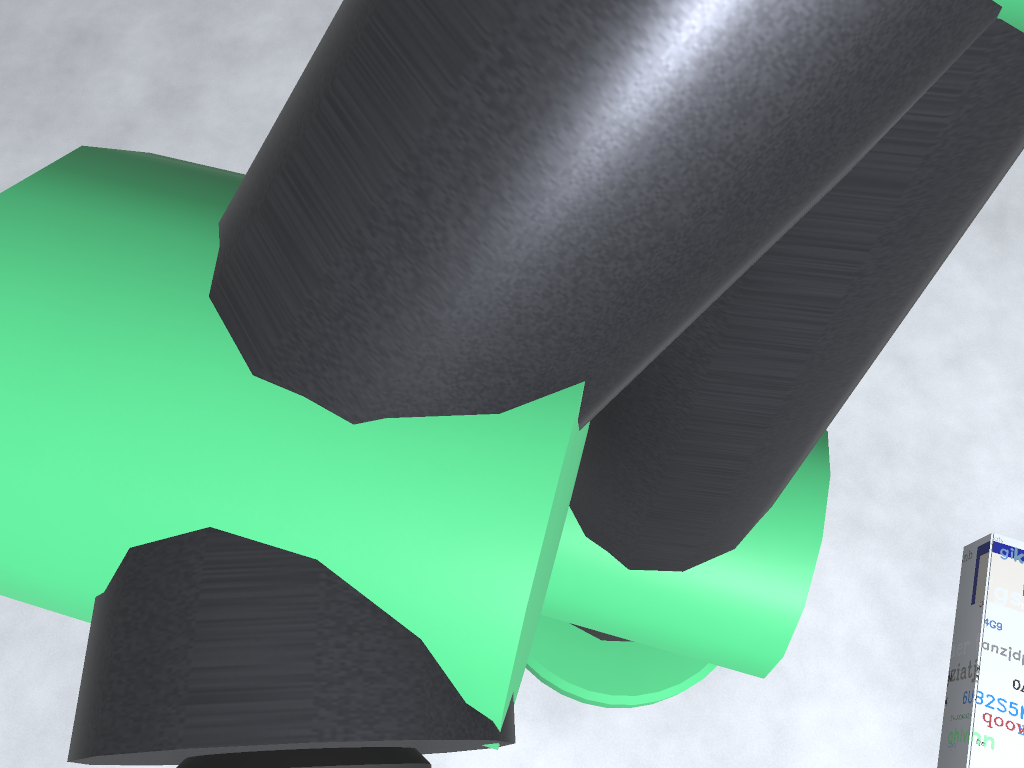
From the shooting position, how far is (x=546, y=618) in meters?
0.432

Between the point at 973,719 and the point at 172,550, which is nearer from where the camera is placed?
the point at 172,550

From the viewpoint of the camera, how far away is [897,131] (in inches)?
5.07

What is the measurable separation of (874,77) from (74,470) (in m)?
0.142

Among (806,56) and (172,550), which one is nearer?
(806,56)

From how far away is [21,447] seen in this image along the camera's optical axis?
14.7 cm

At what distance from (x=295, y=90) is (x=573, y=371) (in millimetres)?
68

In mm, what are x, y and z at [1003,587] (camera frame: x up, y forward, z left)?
(-108, 438, -262)

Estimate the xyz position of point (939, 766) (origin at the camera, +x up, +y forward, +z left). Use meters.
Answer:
(-0.199, 0.429, -0.223)

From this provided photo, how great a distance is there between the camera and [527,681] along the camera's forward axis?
45.2cm

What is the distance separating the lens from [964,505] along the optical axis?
1.608 ft

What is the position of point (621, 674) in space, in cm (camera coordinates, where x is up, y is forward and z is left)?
(-14.8, 42.0, -5.6)

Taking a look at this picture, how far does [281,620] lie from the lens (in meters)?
0.136

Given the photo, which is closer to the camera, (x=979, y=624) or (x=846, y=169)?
(x=846, y=169)

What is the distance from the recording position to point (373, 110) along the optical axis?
12.0cm

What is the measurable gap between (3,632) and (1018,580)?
56.1 cm

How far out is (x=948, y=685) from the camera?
1.465 feet

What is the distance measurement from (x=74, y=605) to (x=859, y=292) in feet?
0.562

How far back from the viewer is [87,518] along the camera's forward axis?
0.487ft

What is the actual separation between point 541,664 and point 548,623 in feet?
0.068

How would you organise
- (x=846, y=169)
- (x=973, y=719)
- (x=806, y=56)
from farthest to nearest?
(x=973, y=719) → (x=846, y=169) → (x=806, y=56)

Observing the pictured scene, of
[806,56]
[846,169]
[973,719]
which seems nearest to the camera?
[806,56]

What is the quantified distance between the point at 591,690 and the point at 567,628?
0.032 m
